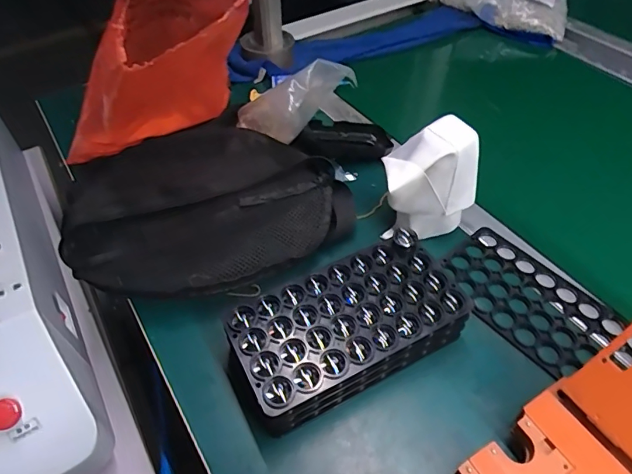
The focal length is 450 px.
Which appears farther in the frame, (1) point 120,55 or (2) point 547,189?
(2) point 547,189

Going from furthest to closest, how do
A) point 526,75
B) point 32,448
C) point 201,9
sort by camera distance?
1. point 526,75
2. point 201,9
3. point 32,448

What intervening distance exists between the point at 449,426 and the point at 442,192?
0.697 feet

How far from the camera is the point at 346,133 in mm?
591

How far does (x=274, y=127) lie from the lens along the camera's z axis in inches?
23.13

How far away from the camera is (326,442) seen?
0.363 metres

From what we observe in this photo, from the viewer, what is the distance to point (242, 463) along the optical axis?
356 mm

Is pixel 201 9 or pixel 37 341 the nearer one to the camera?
pixel 37 341

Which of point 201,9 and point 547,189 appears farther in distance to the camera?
point 547,189

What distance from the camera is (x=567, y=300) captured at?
1.451 ft

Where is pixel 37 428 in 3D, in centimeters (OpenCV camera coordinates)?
(-28.7, 19.8, 46.2)

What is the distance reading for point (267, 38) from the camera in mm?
720

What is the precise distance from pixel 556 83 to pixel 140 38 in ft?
2.368

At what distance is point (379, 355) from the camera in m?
0.357

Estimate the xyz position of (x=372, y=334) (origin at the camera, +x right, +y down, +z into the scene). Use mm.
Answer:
(46, 80, 367)

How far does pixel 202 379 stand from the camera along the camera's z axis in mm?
397

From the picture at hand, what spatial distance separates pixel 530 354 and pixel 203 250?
0.332 meters

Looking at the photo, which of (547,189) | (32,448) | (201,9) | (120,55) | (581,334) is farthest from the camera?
(547,189)

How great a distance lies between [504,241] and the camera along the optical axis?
48.9 cm

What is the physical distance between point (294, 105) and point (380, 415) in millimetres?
320

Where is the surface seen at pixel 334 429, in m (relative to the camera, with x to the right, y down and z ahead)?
(0.016, 0.159, 0.369)

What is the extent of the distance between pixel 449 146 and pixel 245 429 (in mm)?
311

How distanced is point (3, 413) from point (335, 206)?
15.38 inches
